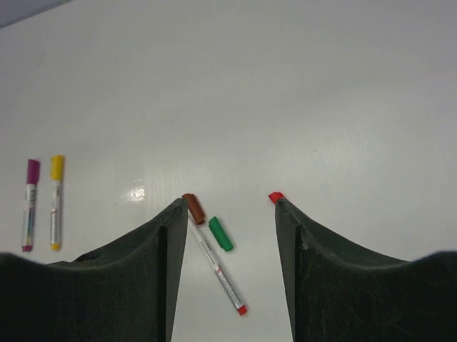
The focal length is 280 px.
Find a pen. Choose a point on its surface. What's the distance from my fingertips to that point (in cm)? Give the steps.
Where the fingertips would meet: at (231, 204), depth ≈ 15.0 cm
Pen: at (33, 164), depth ≈ 42.8 cm
Forward = object depth - fingertip depth = 42.8 - 15.0 = 27.8 cm
Right of the fingertips ≈ -30.7 cm
Down from the fingertips ≈ -3.2 cm
Total distance = √(forward² + right² + down²) = √(27.8² + (-30.7)² + (-3.2)²) = 41.5 cm
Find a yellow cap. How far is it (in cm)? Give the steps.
Position in the image: (58, 159)
Opposite edges: (56, 179), (58, 154)
Apparent span = √((58 - 56)² + (179 - 154)²) = 25 px
Physical span ≈ 3.8 cm
Depth = focal length × physical span / apparent span = 280 × 3.8 / 25 = 42.6 cm
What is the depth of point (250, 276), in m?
0.308
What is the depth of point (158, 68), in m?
0.424
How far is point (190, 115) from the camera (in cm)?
38.6
